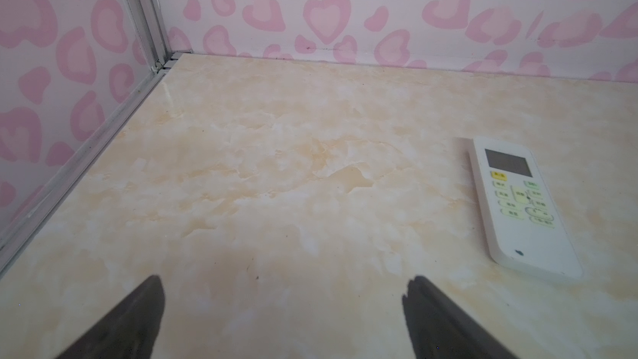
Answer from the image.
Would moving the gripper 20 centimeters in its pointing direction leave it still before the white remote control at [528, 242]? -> Nope
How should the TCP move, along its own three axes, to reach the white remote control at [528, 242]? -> You'd move 19 centimeters right, 6 centimeters down and 8 centimeters forward.
